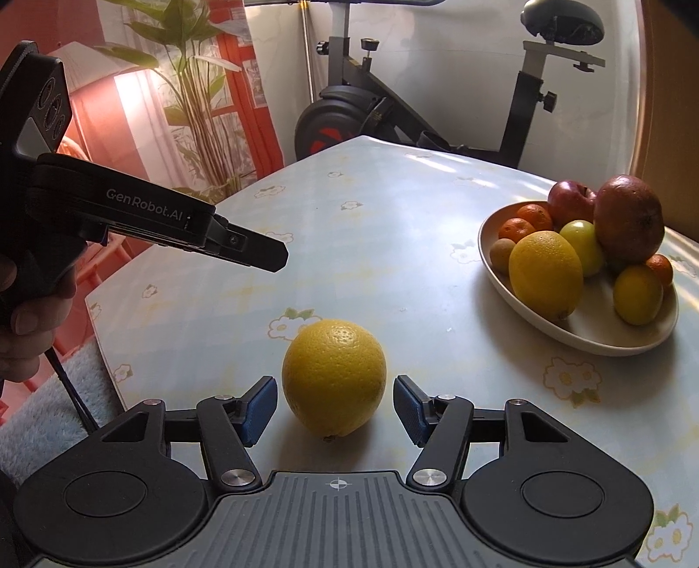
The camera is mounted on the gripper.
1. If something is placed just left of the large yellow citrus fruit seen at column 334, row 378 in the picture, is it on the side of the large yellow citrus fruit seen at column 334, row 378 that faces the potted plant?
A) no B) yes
B) yes
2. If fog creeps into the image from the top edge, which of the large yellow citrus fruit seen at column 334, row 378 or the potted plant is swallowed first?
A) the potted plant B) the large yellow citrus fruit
A) the potted plant
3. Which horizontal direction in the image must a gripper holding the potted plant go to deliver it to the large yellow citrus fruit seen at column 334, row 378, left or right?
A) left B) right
B) right
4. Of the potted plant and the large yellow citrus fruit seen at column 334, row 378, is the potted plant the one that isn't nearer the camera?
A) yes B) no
A) yes
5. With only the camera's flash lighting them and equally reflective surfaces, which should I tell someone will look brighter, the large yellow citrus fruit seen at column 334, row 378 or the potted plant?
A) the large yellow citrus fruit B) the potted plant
A) the large yellow citrus fruit
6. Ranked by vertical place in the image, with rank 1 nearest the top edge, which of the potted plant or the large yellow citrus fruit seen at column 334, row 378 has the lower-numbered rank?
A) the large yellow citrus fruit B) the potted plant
B) the potted plant
